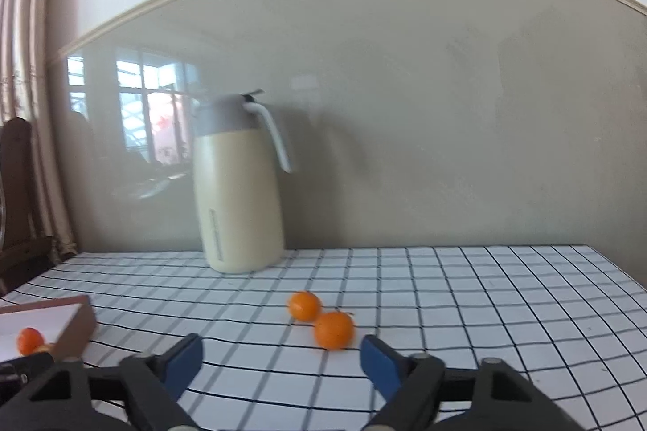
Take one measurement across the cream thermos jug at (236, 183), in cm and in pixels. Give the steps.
True span ≈ 12.8 cm
Edges: (194, 183), (277, 183)
Span in the image = 277 - 194 = 83 px
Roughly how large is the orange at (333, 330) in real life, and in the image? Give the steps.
True span ≈ 3.7 cm
Edges: (313, 330), (354, 330)
Span in the image = 354 - 313 = 41 px
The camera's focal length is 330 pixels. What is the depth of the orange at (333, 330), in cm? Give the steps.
Distance from the camera = focal length · true span / span in the image = 330 · 3.7 / 41 = 29.8 cm
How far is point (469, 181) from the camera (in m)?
0.488
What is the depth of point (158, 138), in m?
0.621
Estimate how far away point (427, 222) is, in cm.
53.3
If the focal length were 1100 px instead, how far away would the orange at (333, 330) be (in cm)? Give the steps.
Distance from the camera = focal length · true span / span in the image = 1100 · 3.7 / 41 = 99.3 cm
